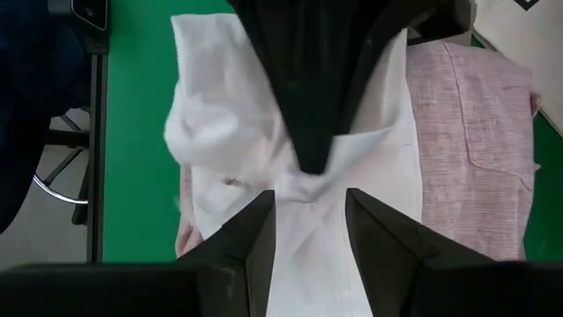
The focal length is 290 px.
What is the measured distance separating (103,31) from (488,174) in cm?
37.8

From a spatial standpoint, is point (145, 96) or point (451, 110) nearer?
point (451, 110)

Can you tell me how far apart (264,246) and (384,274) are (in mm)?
32

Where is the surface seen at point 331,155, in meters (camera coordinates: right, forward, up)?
(0.022, 0.119, 0.001)

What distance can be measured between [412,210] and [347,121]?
8.4 cm

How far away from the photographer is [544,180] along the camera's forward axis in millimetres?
294

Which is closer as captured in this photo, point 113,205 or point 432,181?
point 432,181

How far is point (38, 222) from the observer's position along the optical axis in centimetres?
113.3

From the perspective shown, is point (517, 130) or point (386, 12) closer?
point (386, 12)

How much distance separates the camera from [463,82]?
17.9 centimetres

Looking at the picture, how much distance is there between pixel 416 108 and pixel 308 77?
0.097m

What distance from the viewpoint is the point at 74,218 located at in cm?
111.7

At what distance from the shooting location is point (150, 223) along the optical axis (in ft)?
1.052

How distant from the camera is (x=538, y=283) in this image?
0.034 meters

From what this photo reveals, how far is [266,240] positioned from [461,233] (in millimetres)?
147

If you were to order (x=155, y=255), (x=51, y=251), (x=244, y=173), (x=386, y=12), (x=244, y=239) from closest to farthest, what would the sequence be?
1. (x=244, y=239)
2. (x=386, y=12)
3. (x=244, y=173)
4. (x=155, y=255)
5. (x=51, y=251)

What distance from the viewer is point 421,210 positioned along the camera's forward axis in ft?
0.546

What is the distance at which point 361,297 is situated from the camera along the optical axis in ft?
0.580

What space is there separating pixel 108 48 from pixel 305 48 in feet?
1.029

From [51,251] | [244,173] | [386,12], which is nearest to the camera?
[386,12]

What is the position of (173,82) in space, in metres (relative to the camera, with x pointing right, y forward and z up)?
(-0.118, 0.321, 0.086)

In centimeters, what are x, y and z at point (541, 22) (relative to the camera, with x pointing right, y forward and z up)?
(26.8, 28.8, 13.9)

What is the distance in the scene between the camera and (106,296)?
3.6 cm
